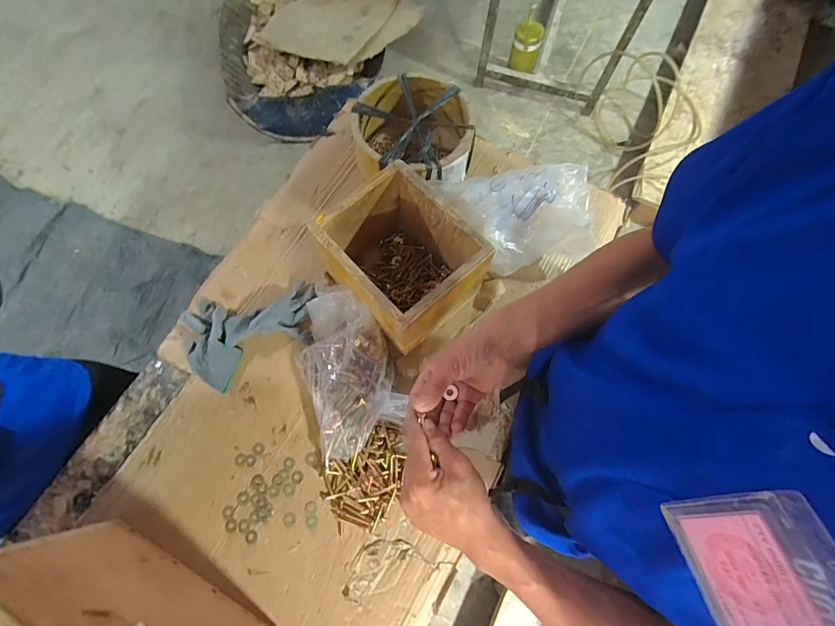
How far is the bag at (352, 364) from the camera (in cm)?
64.6
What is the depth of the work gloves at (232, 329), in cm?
67.6
